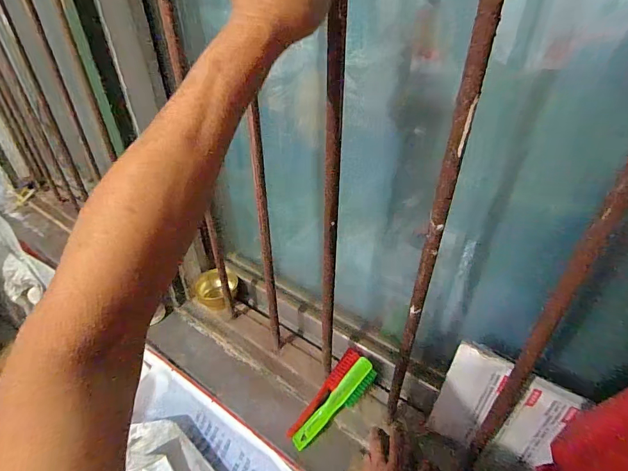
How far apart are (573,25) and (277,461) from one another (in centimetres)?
74.9

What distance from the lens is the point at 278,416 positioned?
679mm

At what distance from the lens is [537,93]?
409 millimetres

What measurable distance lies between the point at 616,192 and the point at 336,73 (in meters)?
0.256

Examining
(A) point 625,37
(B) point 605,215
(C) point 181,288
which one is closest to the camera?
(B) point 605,215

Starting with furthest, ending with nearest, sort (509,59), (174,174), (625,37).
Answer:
(509,59)
(625,37)
(174,174)

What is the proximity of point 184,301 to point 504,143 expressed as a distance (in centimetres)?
71.6

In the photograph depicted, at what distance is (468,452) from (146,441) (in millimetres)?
601

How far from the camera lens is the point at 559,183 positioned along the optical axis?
426mm

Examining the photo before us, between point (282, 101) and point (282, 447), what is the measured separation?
23.90 inches

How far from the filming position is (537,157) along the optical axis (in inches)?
17.13

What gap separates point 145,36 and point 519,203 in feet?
2.016

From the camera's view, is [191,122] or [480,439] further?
[480,439]

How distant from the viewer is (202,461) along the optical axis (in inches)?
27.69

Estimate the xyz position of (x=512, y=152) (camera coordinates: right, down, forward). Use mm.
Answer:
(247, -103, 457)

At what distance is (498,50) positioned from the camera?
420 millimetres

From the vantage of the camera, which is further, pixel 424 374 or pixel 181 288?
pixel 181 288

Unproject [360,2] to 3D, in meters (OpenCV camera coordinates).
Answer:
(0.061, -0.305, 0.481)

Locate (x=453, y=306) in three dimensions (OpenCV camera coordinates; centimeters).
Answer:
(22.9, 11.7, 60.7)

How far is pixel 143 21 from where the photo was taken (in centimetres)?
58.2

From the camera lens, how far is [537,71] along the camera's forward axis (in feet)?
1.309

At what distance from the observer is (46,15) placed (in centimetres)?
69.5

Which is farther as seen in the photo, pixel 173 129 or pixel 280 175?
pixel 280 175
